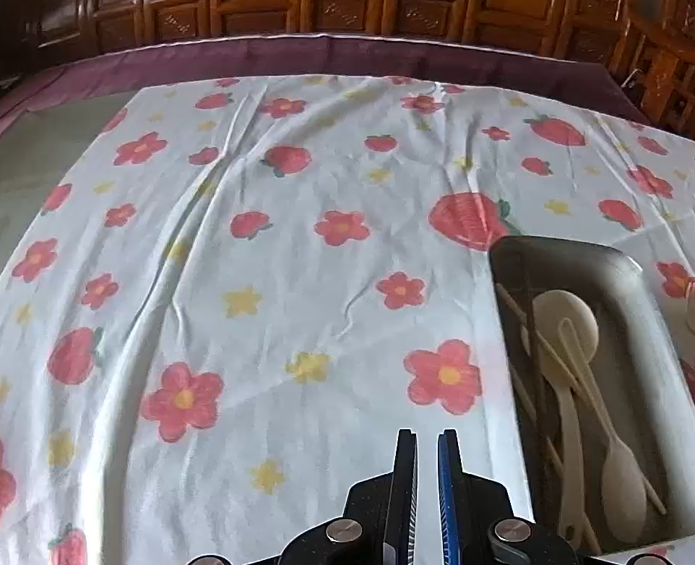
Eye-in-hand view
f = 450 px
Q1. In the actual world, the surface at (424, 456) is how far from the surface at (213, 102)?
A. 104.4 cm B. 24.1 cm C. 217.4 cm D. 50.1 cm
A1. D

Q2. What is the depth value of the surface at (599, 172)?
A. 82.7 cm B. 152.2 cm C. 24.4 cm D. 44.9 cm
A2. D

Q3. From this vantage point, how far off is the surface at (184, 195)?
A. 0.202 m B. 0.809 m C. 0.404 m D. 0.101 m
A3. C

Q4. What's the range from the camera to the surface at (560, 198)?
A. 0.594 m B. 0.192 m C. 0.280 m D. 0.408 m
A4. D

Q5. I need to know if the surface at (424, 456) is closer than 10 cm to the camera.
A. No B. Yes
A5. A

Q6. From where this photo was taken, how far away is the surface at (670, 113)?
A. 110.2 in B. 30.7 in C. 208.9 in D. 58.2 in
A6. B

